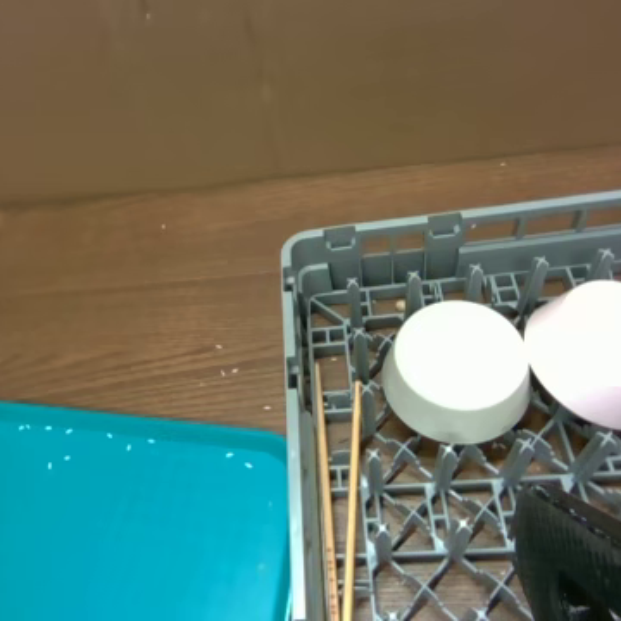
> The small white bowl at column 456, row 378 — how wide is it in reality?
Approx. 0.107 m.
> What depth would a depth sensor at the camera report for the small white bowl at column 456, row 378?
Approx. 0.421 m.
